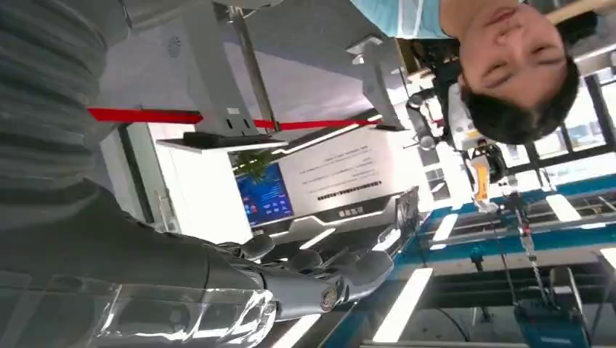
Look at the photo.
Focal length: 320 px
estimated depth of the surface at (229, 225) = 12 feet
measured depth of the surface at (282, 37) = 9 feet
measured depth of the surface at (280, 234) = 31 feet
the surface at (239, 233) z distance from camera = 12 feet
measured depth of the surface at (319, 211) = 28 feet
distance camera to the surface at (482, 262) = 13 feet
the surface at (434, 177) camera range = 24 feet
